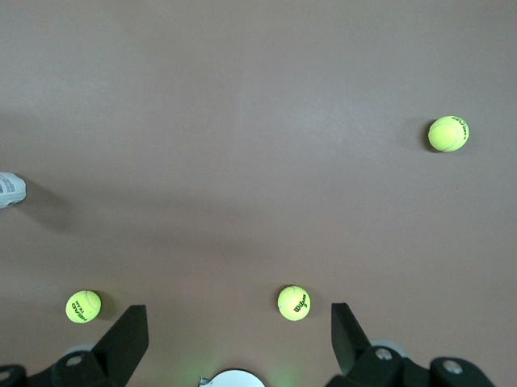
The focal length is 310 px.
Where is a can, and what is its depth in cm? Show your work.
Pixel: (11, 189)
Edges: (13, 173), (13, 204)
Apparent size = 204 - 173 = 31 px
Physical size: about 6.8 cm
Depth = focal length * physical size / apparent size = 310 * 6.8 / 31 = 68.0 cm
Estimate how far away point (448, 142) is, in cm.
57.8
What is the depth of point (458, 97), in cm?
61.5
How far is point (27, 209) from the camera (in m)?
0.697
